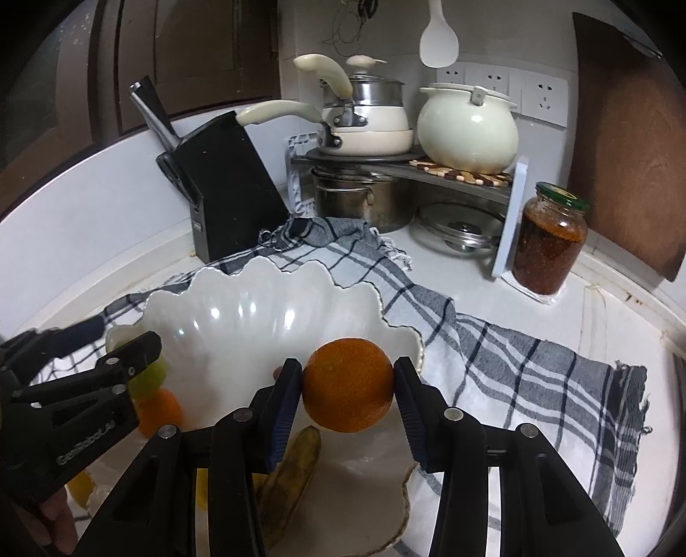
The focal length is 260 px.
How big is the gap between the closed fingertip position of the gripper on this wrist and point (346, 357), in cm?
2.0

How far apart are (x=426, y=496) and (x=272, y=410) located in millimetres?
148

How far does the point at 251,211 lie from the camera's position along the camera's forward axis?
15.03 inches

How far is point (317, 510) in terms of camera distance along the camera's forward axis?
128 millimetres

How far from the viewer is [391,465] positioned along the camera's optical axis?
135 mm

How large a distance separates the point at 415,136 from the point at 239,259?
1.207 ft

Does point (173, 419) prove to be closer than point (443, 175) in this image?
Yes

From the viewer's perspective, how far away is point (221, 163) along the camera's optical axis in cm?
30.8

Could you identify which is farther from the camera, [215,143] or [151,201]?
[151,201]

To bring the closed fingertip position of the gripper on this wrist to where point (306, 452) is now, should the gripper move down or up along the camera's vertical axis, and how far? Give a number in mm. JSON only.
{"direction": "down", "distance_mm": 68}

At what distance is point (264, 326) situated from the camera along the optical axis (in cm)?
25.8

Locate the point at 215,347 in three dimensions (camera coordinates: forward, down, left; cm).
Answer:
(24.5, 5.4, 13.5)

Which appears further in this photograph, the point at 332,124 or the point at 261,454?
the point at 332,124

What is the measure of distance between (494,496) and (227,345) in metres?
0.279

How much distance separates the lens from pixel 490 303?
30.7cm

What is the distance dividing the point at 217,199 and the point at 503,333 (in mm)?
404

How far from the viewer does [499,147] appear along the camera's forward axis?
27.5 cm

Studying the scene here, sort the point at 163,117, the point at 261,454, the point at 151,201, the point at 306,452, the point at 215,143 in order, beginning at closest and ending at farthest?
the point at 261,454 → the point at 306,452 → the point at 163,117 → the point at 215,143 → the point at 151,201

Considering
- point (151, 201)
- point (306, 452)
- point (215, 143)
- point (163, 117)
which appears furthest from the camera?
point (151, 201)

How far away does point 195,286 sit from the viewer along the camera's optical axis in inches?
9.70

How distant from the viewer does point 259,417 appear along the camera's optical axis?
77mm

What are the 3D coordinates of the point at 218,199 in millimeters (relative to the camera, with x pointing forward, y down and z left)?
(333, -138, 185)

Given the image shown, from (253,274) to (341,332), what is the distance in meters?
0.109

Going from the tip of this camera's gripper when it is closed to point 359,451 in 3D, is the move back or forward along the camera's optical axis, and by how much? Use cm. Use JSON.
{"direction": "forward", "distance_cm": 3.0}

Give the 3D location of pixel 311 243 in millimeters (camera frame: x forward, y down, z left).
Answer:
(411, -81, 57)

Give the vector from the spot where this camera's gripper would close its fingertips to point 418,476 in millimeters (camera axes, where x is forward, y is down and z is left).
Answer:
(27, 97, -51)

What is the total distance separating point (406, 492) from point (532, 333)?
10.09 inches
